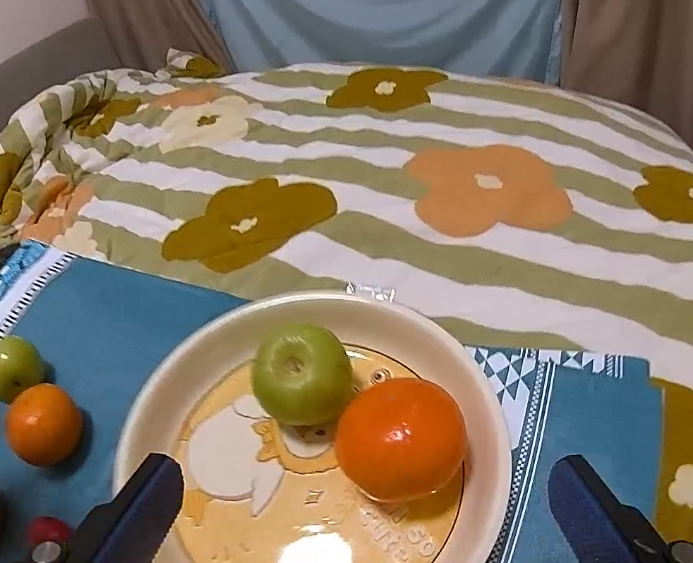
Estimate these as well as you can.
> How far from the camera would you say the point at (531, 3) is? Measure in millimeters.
Roughly 1046 millimeters from the viewpoint.
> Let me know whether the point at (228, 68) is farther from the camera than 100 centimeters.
yes
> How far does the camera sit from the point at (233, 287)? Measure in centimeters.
Approximately 58 centimeters.
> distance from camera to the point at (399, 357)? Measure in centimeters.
It's about 24 centimeters away.
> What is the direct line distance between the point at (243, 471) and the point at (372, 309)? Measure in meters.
approx 0.12 meters
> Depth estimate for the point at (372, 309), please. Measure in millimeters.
Its depth is about 247 millimeters.
